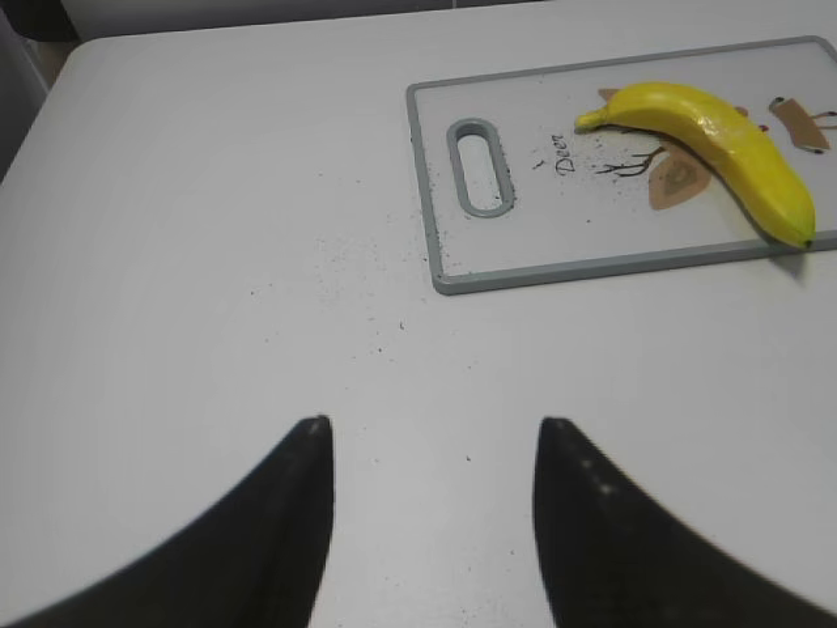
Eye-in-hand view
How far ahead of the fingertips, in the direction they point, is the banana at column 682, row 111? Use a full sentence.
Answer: The approach-axis offset between the TCP and the banana is 384 millimeters.
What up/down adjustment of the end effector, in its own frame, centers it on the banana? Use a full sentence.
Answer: In the wrist camera image, the vertical offset of the banana from the gripper's pointing line is 33 millimeters up.
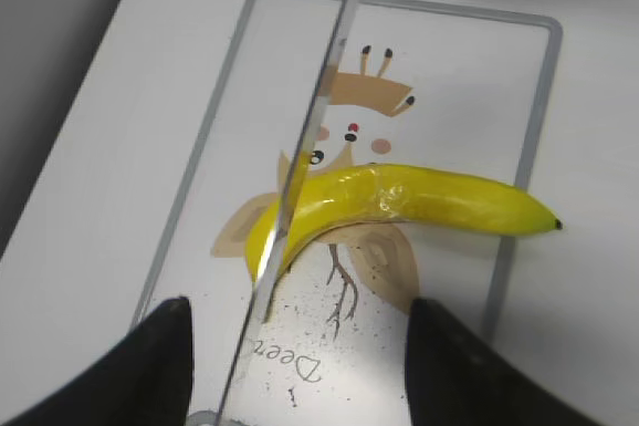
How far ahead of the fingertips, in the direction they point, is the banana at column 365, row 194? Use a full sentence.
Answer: The approach-axis offset between the TCP and the banana is 198 millimeters.
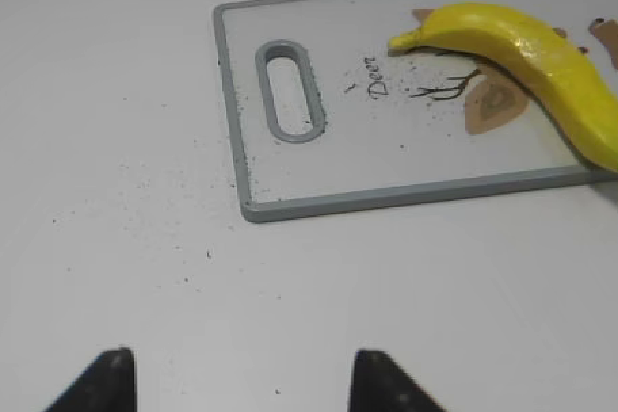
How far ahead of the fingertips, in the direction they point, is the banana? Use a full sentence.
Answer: The approach-axis offset between the TCP and the banana is 347 millimeters.
